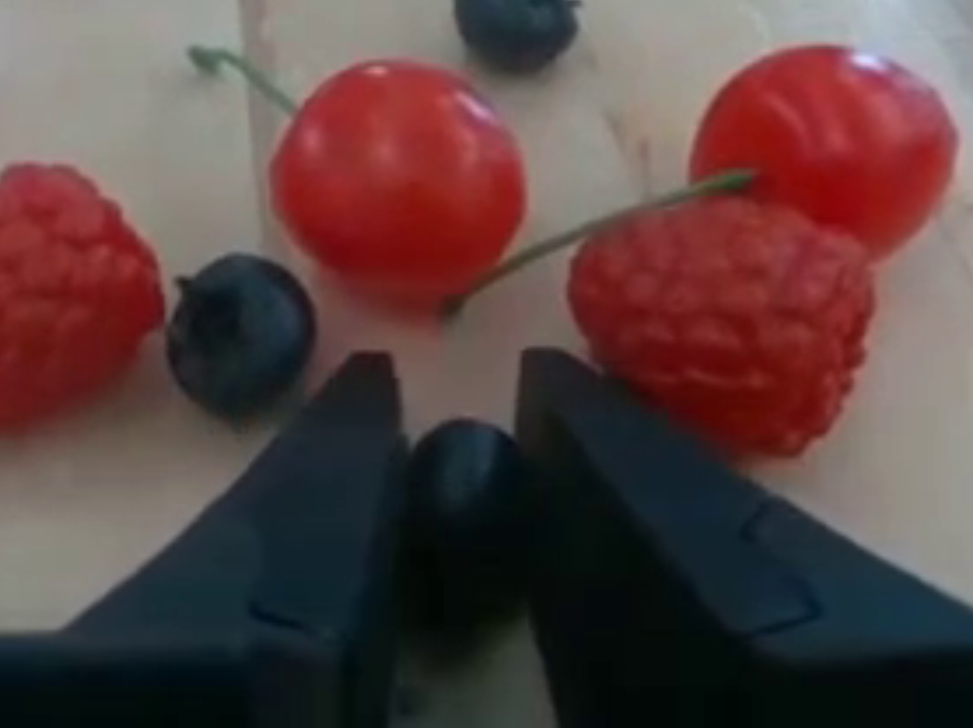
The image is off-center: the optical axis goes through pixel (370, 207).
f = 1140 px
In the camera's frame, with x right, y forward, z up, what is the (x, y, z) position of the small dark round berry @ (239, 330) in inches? [-0.5, 4.3, -0.5]
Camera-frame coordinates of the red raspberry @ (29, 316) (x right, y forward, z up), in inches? [-1.2, 4.1, -0.4]
